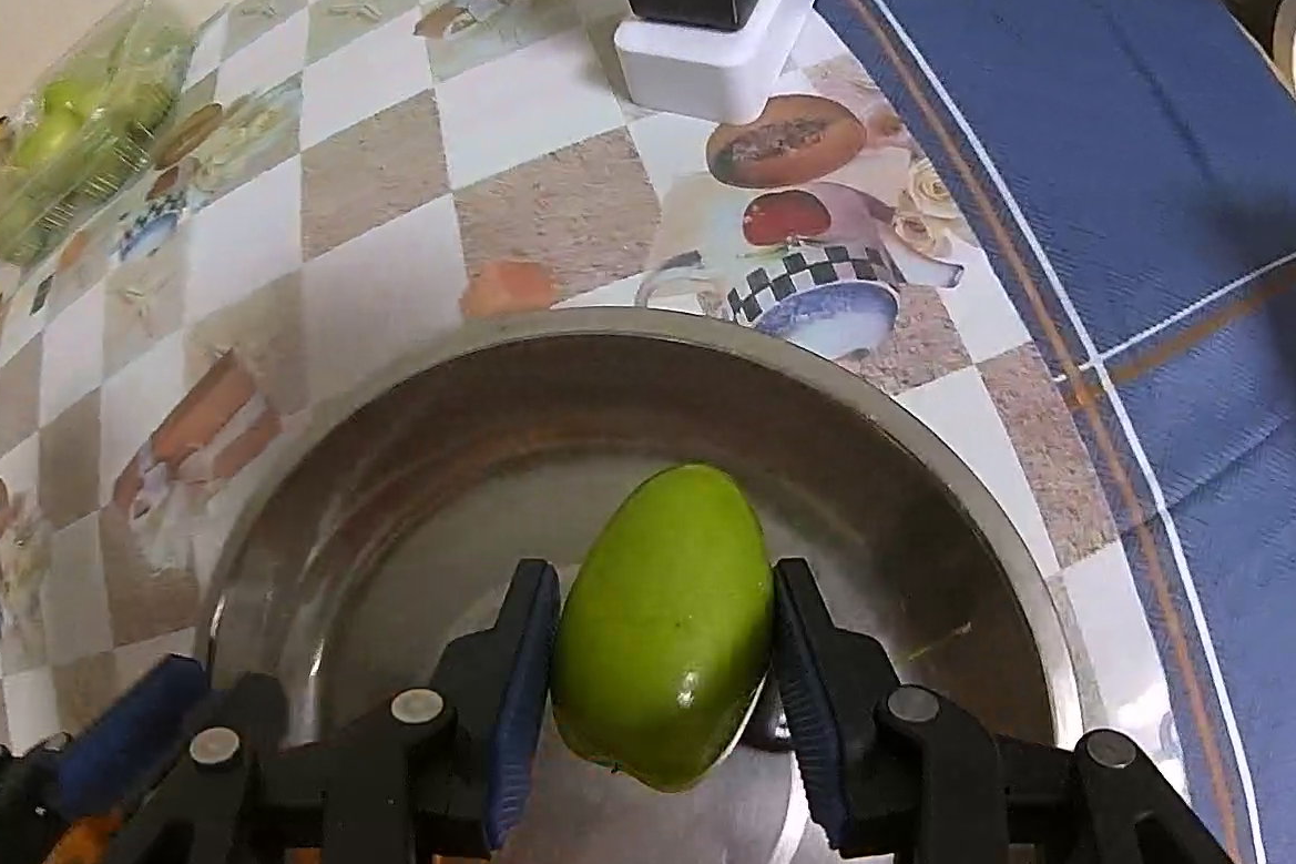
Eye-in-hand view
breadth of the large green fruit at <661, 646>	35 millimetres
